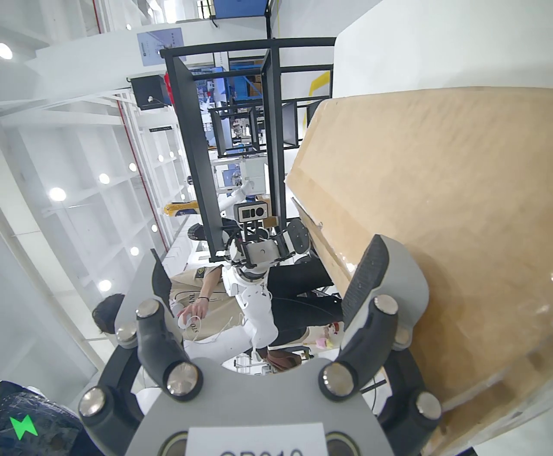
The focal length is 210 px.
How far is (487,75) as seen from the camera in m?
0.204

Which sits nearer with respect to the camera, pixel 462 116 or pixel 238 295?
pixel 462 116

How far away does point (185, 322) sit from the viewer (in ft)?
2.997

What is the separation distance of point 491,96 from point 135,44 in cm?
416.8

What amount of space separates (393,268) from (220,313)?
38.52 inches

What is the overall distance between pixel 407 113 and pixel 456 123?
1.51 inches

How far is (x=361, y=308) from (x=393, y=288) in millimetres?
14

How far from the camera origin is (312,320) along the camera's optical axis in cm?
94.7

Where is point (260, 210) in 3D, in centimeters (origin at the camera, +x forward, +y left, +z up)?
(42.1, 2.5, 2.3)

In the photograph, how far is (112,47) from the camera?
2720 millimetres

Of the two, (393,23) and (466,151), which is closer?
(466,151)

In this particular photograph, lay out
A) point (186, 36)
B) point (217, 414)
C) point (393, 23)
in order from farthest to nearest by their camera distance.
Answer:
point (186, 36) > point (393, 23) > point (217, 414)

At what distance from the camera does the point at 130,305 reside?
0.080m

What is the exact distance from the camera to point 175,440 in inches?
1.71

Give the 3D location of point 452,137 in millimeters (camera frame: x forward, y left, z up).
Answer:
(101, -92, 43)

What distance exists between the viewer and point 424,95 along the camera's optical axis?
11.8 cm

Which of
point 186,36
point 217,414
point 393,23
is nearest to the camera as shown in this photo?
point 217,414

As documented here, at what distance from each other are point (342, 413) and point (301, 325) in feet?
3.285

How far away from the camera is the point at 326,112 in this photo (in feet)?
0.834

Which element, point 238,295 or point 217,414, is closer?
point 217,414

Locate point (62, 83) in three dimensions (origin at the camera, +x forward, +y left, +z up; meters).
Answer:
(2.790, 3.109, 2.079)

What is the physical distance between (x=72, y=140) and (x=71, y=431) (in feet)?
16.733

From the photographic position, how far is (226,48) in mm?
629
